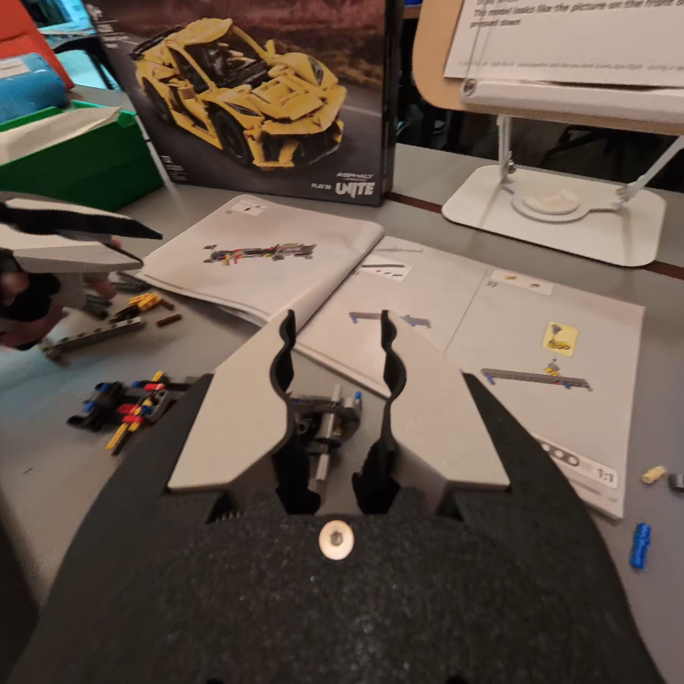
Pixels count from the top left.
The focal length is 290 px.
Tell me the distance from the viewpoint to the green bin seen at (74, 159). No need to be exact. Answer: The green bin seen at (74, 159) sits about 395 mm away.
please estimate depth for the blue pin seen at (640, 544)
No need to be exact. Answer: About 162 mm from the camera.
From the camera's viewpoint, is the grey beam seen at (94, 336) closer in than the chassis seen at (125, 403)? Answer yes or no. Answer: No
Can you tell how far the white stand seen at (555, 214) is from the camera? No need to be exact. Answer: About 345 mm.
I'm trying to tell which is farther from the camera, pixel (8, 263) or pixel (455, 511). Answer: Pixel (8, 263) is deeper.
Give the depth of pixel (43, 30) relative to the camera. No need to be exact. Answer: It's roughly 2932 mm from the lens.
